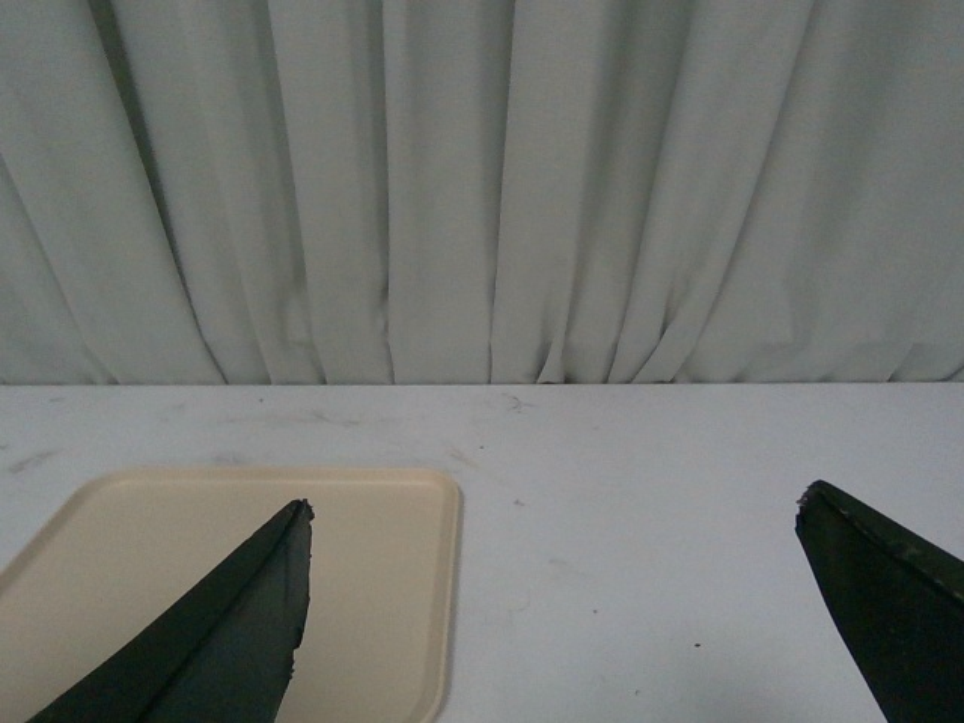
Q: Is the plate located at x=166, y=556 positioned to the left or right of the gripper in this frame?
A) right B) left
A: B
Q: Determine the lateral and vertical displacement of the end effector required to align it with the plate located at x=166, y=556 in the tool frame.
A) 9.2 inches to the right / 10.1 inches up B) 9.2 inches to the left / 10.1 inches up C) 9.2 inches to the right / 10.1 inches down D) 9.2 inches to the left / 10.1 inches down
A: D
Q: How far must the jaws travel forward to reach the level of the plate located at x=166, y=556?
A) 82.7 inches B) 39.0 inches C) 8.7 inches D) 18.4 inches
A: C
